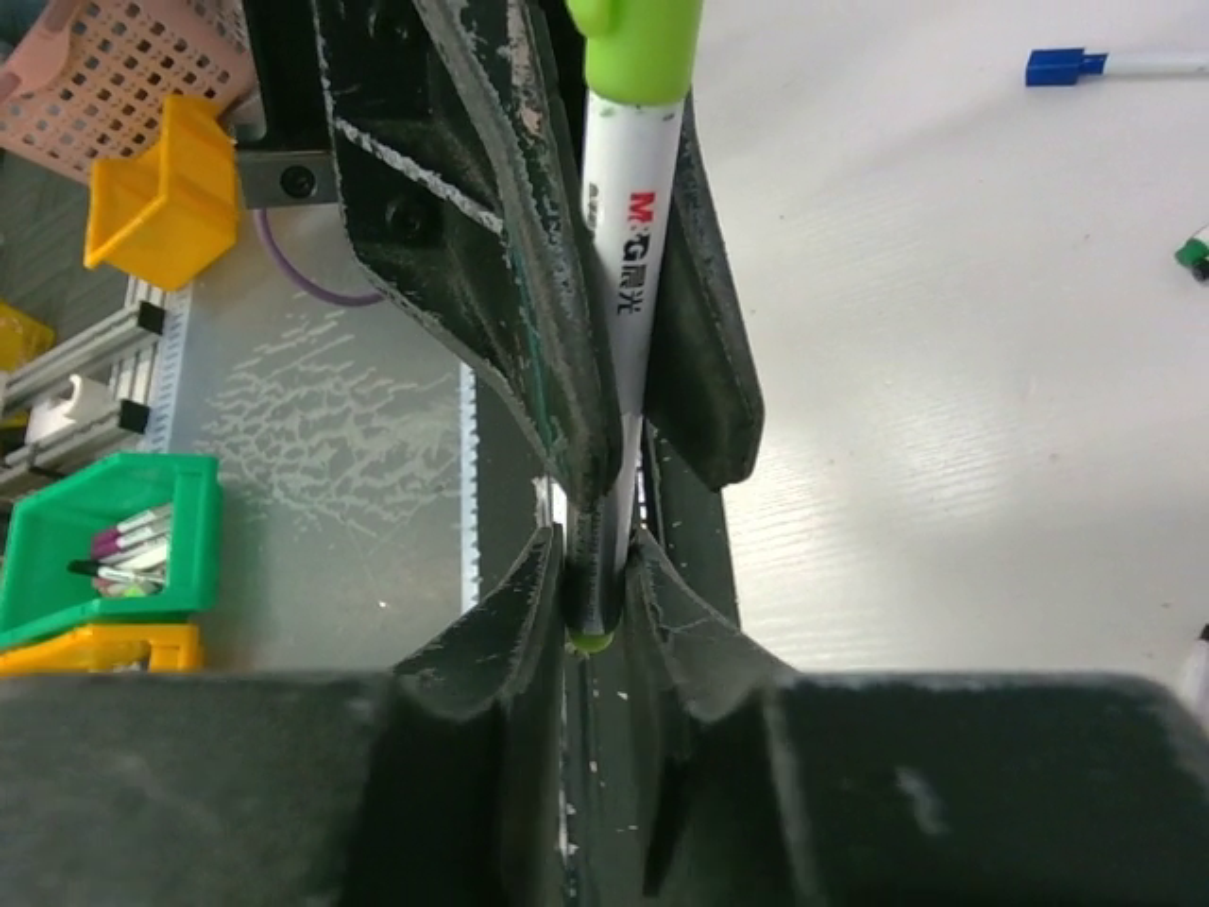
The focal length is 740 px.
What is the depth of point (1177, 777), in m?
0.03
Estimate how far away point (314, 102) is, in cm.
13.0
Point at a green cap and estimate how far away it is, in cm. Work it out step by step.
Position in the image: (639, 38)
Endpoints: (586, 52), (694, 52)
Size in pixels = 694 - 586 = 108 px
Real size: about 1.1 cm
Distance from the camera = focal length * real size / size in pixels = 740 * 1.1 / 108 = 7.5 cm
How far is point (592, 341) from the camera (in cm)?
8.2
